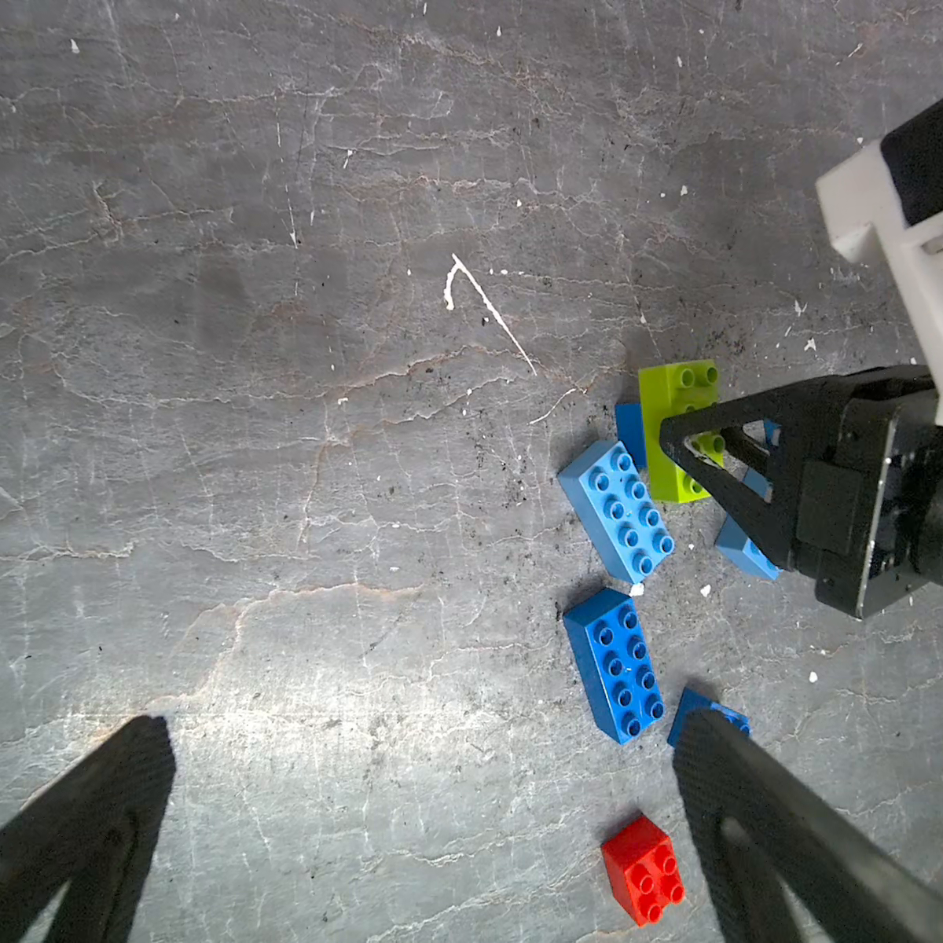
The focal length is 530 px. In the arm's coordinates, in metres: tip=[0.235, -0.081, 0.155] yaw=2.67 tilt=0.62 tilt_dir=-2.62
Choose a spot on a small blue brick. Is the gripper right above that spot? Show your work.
Small blue brick: pixel (605, 633)
Spot straight below the gripper: (302, 588)
Gap right in the picture ≈ 0.146 m
Gap up in the picture ≈ -0.029 m
Picture right, in the arm's axes = (cos(yaw), sin(yaw)) = (cos(2.67), sin(2.67)) = (-0.891, 0.454)
Picture up, in the arm's axes = (-sin(yaw), cos(yaw)) = (-0.454, -0.891)
Move = gap right × picture right + gap up × picture up = 0.146 × (-0.891, 0.454) + (-0.029) × (-0.454, -0.891) = (-0.117, 0.092) m
New position = tip + move = (0.235, -0.081) + (-0.117, 0.092) = (0.118, 0.011) m
Length of the move = √((-0.117)² + 0.092²) = 0.149 m
Lined up (within 0.02 m)? 0.149 ≥ 0.02, so no
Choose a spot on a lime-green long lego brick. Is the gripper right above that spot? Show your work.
Lime-green long lego brick: pixel (678, 387)
Spot straight below the gripper: (302, 588)
Gap right in the picture ≈ 0.175 m
Gap up in the picture ≈ 0.085 m
Picture right, in the arm's axes = (cos(yaw), sin(yaw)) = (cos(2.67), sin(2.67)) = (-0.891, 0.454)
Picture up, in the arm's axes = (-sin(yaw), cos(yaw)) = (-0.454, -0.891)
Move = gap right × picture right + gap up × picture up = 0.175 × (-0.891, 0.454) + 0.085 × (-0.454, -0.891) = (-0.195, 0.004) m
New position = tip + move = (0.235, -0.081) + (-0.195, 0.004) = (0.040, -0.077) m
Length of the move = √((-0.195)² + 0.004²) = 0.195 m
Lined up (within 0.02 m)? 0.195 ≥ 0.02, so no
